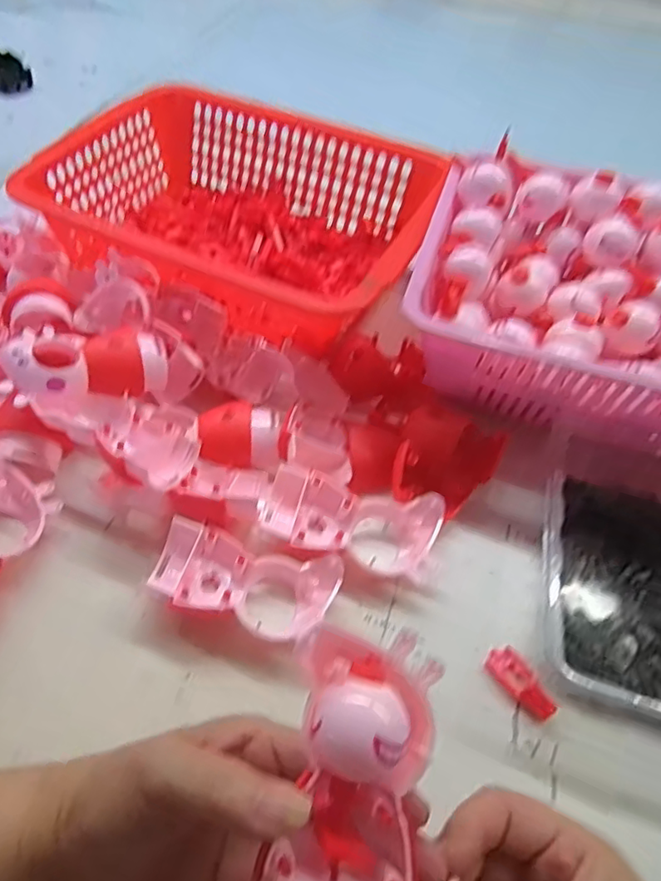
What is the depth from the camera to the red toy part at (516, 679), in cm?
31.1
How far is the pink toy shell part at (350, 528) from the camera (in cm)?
35.7
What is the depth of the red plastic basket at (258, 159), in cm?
49.9
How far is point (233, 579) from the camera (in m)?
0.321
